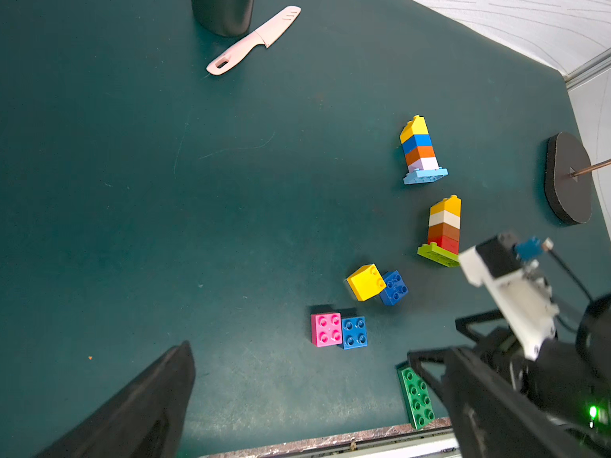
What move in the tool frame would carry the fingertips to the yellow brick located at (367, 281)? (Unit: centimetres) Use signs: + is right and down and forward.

[6, 13, 19]

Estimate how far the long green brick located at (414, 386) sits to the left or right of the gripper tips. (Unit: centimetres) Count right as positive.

12

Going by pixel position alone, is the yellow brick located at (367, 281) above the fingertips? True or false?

true

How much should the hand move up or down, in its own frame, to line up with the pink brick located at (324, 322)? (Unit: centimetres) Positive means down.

15

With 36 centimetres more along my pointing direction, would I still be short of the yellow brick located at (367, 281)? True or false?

false

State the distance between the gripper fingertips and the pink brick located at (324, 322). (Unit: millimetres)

220

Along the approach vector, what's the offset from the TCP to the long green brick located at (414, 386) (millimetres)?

143

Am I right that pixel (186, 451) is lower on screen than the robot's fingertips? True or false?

true

